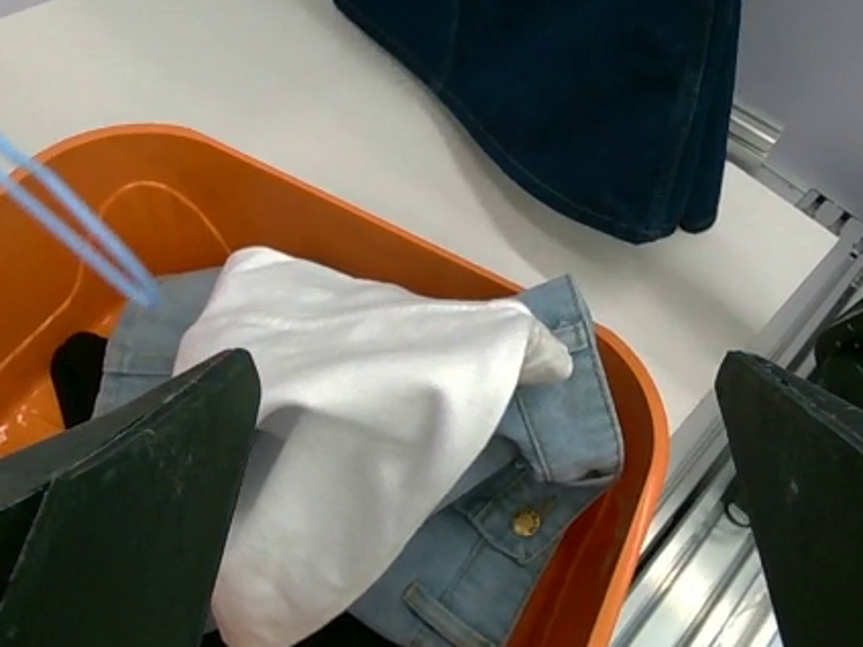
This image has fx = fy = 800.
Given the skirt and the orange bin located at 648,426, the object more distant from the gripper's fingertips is the skirt.
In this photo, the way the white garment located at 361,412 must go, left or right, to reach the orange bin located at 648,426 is right.
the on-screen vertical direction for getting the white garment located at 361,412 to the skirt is down
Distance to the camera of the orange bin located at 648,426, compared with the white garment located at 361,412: farther.
